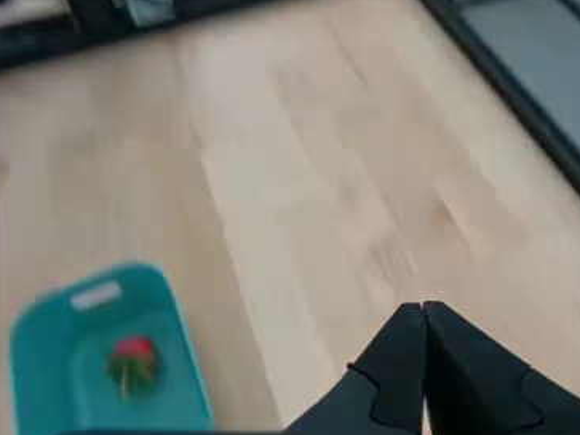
Query: If the image were mirrored left to right before planning, on which side, right or left, would the red strawberry located at 135,354 appear?
Result: Right.
Query: Would pulling the red strawberry located at 135,354 to the right bring it closer to the centre of the photo?
Result: Yes.
